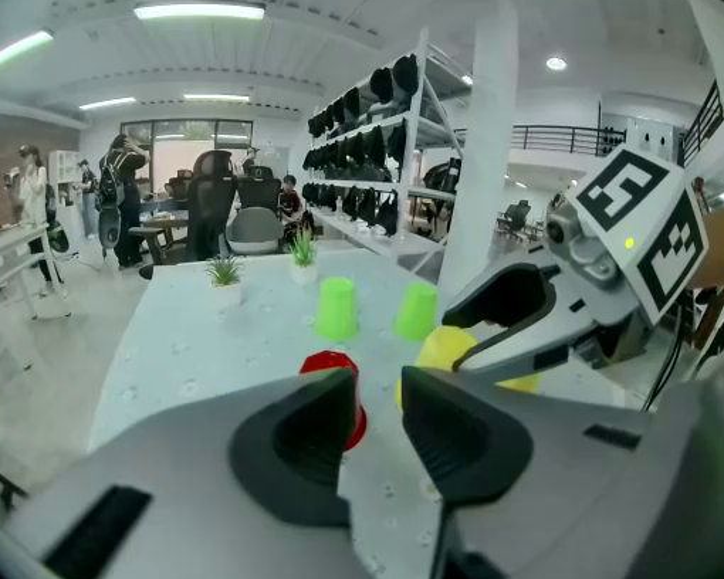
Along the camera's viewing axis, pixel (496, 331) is 14.4 in out.
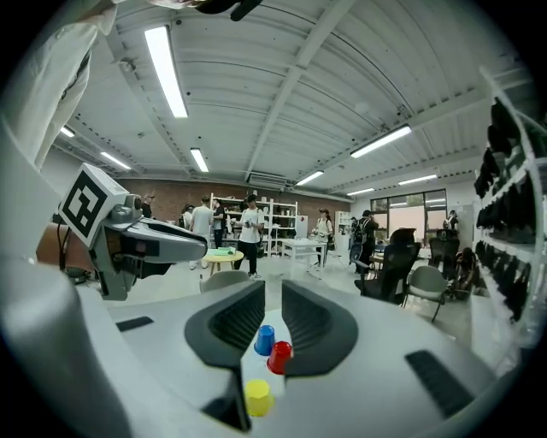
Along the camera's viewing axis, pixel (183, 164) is 121.4 in out.
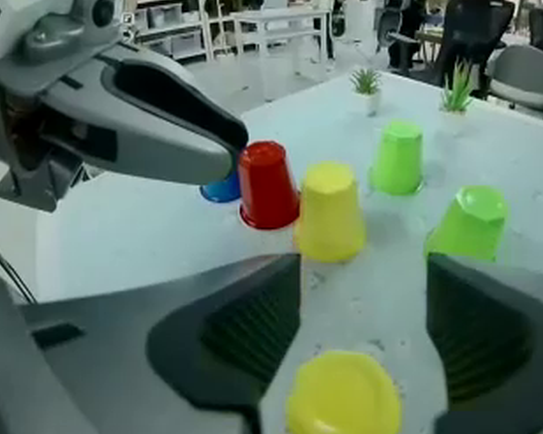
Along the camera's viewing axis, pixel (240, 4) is 133.9 in out.
